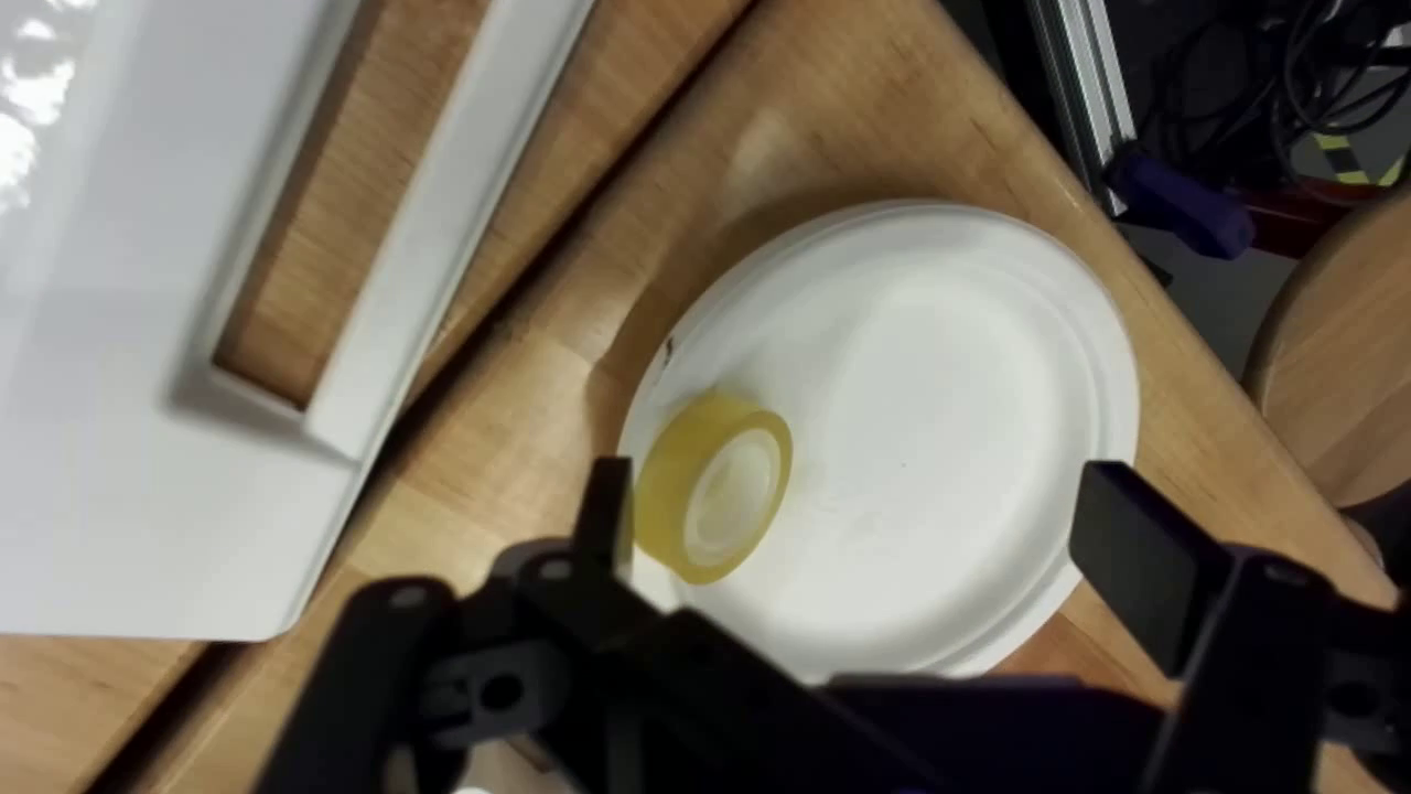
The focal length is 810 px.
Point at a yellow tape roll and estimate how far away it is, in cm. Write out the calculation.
Position in the image: (712, 481)
Edge pixels: (670, 567), (751, 404)
Span in pixels = √((751 − 670)² + (567 − 404)²) = 182 px
True span ≈ 4.3 cm
Depth = focal length × true span ÷ span in pixels = 810 × 4.3 ÷ 182 = 19.1 cm
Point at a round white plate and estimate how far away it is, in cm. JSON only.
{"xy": [913, 326], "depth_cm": 21.7}
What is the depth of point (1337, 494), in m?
0.872
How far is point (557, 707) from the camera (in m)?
0.115
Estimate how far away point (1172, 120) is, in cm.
49.0
